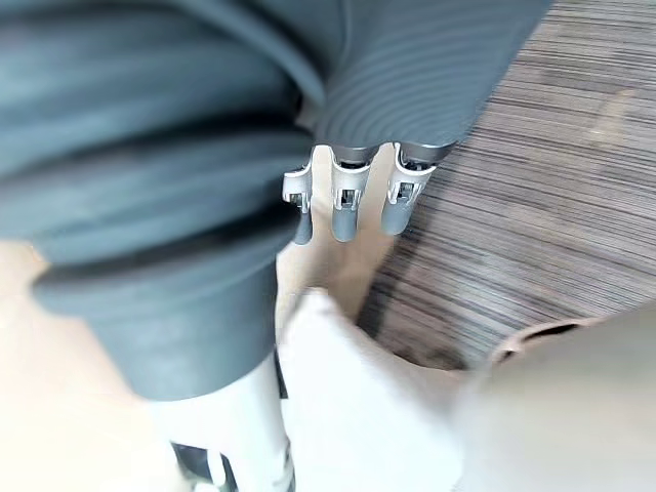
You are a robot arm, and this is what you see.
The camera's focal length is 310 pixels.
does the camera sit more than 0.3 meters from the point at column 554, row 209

Yes.

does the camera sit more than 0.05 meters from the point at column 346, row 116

Yes.

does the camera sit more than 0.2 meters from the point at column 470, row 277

Yes.

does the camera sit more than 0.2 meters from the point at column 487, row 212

Yes.

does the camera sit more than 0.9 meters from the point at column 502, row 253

No.

